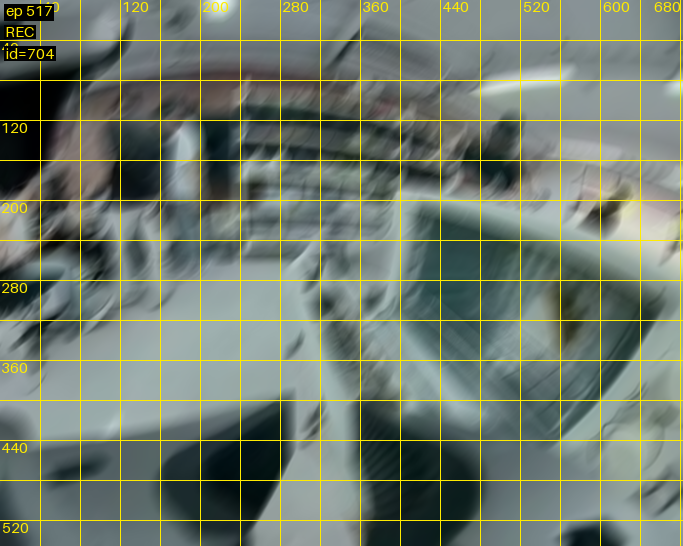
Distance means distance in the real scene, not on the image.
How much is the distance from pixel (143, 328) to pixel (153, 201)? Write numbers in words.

ninety-nine centimetres

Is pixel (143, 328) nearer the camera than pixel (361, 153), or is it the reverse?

pixel (143, 328)

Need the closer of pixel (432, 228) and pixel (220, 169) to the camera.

pixel (432, 228)

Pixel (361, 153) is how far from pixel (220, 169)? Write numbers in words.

one hundred seventy-seven centimetres

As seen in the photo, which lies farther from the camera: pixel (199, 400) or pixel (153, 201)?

pixel (153, 201)

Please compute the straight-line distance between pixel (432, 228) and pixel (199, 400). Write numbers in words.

one hundred twenty-three centimetres

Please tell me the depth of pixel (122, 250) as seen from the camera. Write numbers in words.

one hundred thirty-one centimetres

